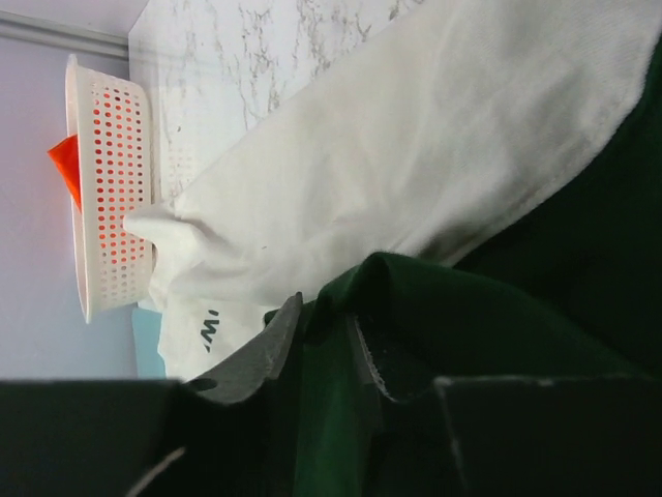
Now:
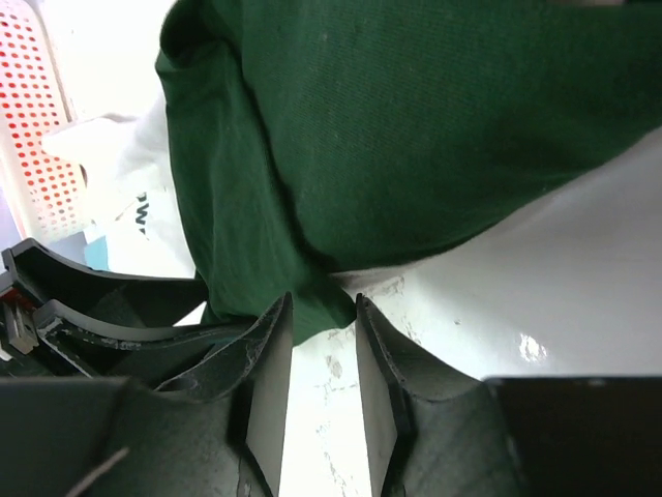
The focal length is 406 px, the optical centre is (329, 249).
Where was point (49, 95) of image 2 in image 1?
[140, 174]
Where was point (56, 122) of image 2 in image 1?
[140, 199]
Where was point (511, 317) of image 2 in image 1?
out of view
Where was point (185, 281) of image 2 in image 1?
hidden
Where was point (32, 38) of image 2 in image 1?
[138, 120]
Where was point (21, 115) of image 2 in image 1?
[110, 190]
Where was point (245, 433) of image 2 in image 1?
on the gripper
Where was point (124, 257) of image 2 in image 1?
[176, 346]
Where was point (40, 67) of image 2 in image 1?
[138, 146]
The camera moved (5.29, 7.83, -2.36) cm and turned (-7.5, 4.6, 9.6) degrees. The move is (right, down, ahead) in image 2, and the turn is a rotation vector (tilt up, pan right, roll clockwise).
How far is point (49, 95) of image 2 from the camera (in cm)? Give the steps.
In image 1: (140, 174)
Lens distortion: small
With the camera's turn undone = (140, 174) rotated by (7.5, -4.6, -9.6) degrees = (77, 151)
Shift in y = 151 - 95 = 56 px
Pixels from centre = 151 - 249 = -98 px
Depth = (focal length * move down - pixels from centre * move ahead) / shift = (406 * 7.83 - (-98) * (-2.36)) / 56 = (3178.98 - 231.28) / 56 = 2947.7 / 56 = 52.6 cm
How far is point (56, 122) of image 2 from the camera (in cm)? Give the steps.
In image 1: (140, 199)
Lens distortion: small
With the camera's turn undone = (140, 199) rotated by (7.5, -4.6, -9.6) degrees = (84, 178)
Shift in y = 178 - 122 = 56 px
Pixels from centre = 178 - 249 = -71 px
Depth = (focal length * move down - pixels from centre * move ahead) / shift = (406 * 7.83 - (-71) * (-2.36)) / 56 = (3178.98 - 167.56) / 56 = 3011.42 / 56 = 53.8 cm
